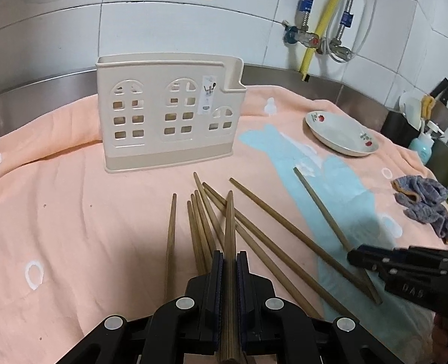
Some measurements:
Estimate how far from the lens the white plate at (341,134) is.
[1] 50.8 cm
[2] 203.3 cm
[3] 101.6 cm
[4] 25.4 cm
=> [1] 50.8 cm
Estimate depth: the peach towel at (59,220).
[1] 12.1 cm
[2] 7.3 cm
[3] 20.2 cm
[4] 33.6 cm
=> [3] 20.2 cm
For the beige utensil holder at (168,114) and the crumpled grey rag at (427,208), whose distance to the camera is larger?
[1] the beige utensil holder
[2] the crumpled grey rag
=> [2] the crumpled grey rag
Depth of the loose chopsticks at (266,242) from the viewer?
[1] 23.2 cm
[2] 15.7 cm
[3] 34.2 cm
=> [1] 23.2 cm
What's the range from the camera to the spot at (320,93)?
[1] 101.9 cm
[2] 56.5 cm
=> [2] 56.5 cm
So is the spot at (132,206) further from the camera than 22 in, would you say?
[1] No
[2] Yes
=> [1] No
